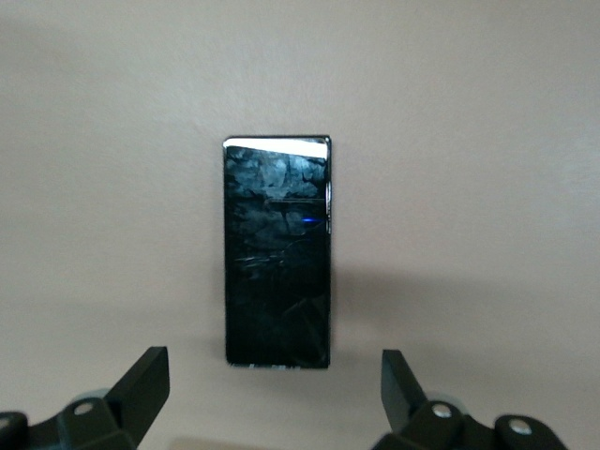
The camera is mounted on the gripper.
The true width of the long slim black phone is 70 mm.
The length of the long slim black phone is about 157 mm.
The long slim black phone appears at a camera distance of 240 mm.
